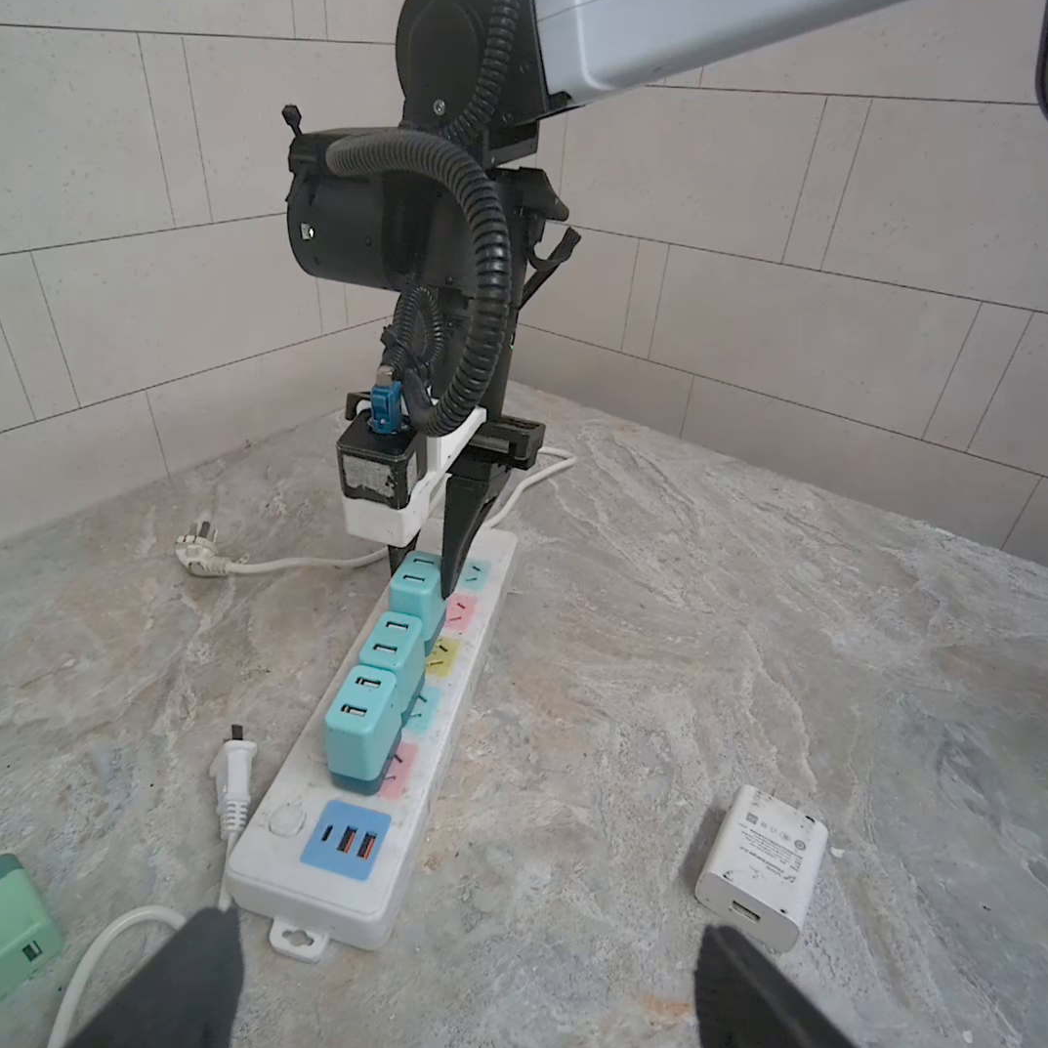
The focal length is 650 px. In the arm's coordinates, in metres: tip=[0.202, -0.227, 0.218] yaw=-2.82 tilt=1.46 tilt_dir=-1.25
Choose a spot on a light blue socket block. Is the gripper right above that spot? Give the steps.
Light blue socket block: at (365, 715)
Spot straight below the gripper: below the picture
Error right in the picture ≈ -0.048 m
Error up in the picture ≈ 0.168 m
Picture right, in the arm's axes = (cos(yaw), sin(yaw)) = (cos(-2.82), sin(-2.82)) = (-0.949, -0.316)
Picture up, in the arm's axes = (-sin(yaw), cos(yaw)) = (0.316, -0.949)
Move = error right · picture right + error up · picture up = -0.048 · (-0.949, -0.316) + 0.168 · (0.316, -0.949) = (0.099, -0.144) m
Target = tip + move = (0.202, -0.227) + (0.099, -0.144) = (0.301, -0.371) m
Length of the move = √(0.099² + (-0.144)²) = 0.175 m
Lined up (within 0.02 m)? 0.175 ≥ 0.02, so no
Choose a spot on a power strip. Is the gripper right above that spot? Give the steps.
Power strip: at (319, 865)
Spot straight below the gripper: below the picture
Error right in the picture ≈ -0.067 m
Error up in the picture ≈ 0.125 m
Picture right, in the arm's axes = (cos(yaw), sin(yaw)) = (cos(-2.82), sin(-2.82)) = (-0.949, -0.316)
Picture up, in the arm's axes = (-sin(yaw), cos(yaw)) = (0.316, -0.949)
Move = error right · picture right + error up · picture up = -0.067 · (-0.949, -0.316) + 0.125 · (0.316, -0.949) = (0.103, -0.097) m
Target = tip + move = (0.202, -0.227) + (0.103, -0.097) = (0.305, -0.324) m
Length of the move = √(0.103² + (-0.097)²) = 0.141 m
Lined up (within 0.02 m)? 0.141 ≥ 0.02, so no
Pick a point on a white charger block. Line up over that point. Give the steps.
White charger block: at (756, 882)
Spot straight below the gripper: below the picture
Error right in the picture ≈ 0.135 m
Error up in the picture ≈ 0.125 m
Picture right, in the arm's axes = (cos(yaw), sin(yaw)) = (cos(-2.82), sin(-2.82)) = (-0.949, -0.316)
Picture up, in the arm's axes = (-sin(yaw), cos(yaw)) = (0.316, -0.949)
Move = error right · picture right + error up · picture up = 0.135 · (-0.949, -0.316) + 0.125 · (0.316, -0.949) = (-0.089, -0.161) m
Target = tip + move = (0.202, -0.227) + (-0.089, -0.161) = (0.113, -0.388) m
Length of the move = √((-0.089)² + (-0.161)²) = 0.184 m
Lined up to begin with (within 0.02 m)? 0.184 ≥ 0.02, so no
